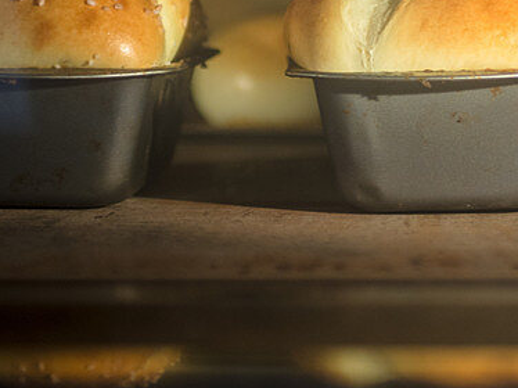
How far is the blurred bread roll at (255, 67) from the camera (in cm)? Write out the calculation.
Endpoints: (190, 86), (313, 86)
Physical span ≈ 5.3 cm
Span in the image = 313 - 190 = 123 px
Focal length ≈ 1890 px
Distance = focal length * physical span / span in the image = 1890 * 5.3 / 123 = 81.4 cm
